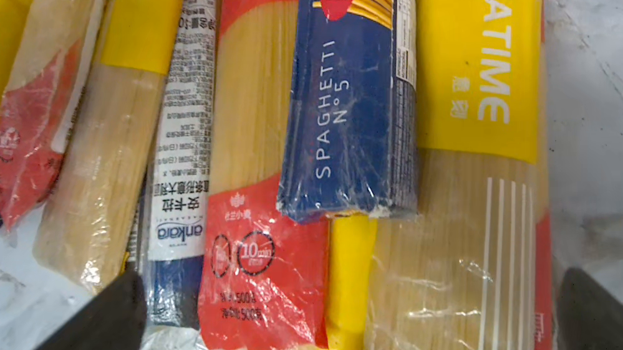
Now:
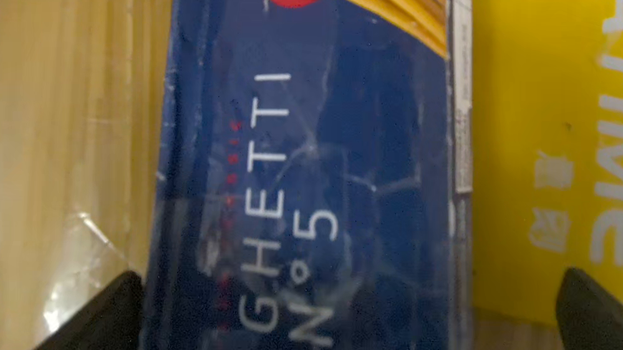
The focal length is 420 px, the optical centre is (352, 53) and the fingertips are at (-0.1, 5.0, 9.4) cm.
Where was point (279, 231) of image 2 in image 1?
[330, 91]
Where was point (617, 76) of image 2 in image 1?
[492, 39]
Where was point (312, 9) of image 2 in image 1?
[342, 19]
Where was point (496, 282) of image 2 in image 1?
[435, 134]
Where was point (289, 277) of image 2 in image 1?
[333, 104]
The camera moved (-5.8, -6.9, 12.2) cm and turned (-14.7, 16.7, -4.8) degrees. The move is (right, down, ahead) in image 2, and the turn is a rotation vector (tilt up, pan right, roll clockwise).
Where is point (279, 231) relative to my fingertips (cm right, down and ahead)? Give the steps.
Match in image 1: (330, 91)
Lens distortion: small
Without the rotation = (330, 91) rotated by (14.7, -16.7, 4.8) degrees = (201, -27)
Shift in y = -27 - 231 = -258 px
Pixels from centre = -27 - 53 = -80 px
Depth = (focal length * move down - pixels from centre * move ahead) / shift = (420 * (-6.9) - (-80) * 12.2) / (-258) = (-2898 - (-976)) / (-258) = -1922 / (-258) = 7.4 cm
Right of the camera ≈ -1.3 cm
Down from the camera ≈ 3.0 cm
Offset = (right, down, depth) - fingertips = (-1.3, 3.0, 7.4) - (-0.1, 5.0, 9.4) = (-1.2, -2.0, -2.0) cm
Between the fingers? no
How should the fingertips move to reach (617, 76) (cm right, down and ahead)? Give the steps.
Match in image 1: (492, 39)
Lens distortion: small
Without the rotation = (492, 39) rotated by (14.7, -16.7, 4.8) degrees = (372, -62)
Shift in x = 372 - 617 = -245 px
Pixels from centre = 372 - 352 = 20 px
Depth = (focal length * move right - pixels from centre * move ahead) / shift = (420 * (-5.8) - 20 * 12.2) / (-245) = (-2436 - 244) / (-245) = -2680 / (-245) = 10.9 cm
Right of the camera = (x - centre x) * depth / focal length = (617 - 352) * 10.9 / 420 = 6.9 cm
Down from the camera = (y - centre y) * depth / focal length = (76 - 53) * 10.9 / 420 = 0.6 cm
Offset = (right, down, depth) - fingertips = (6.9, 0.6, 10.9) - (-0.1, 5.0, 9.4) = (7.0, -4.4, 1.5) cm
Between the fingers? no
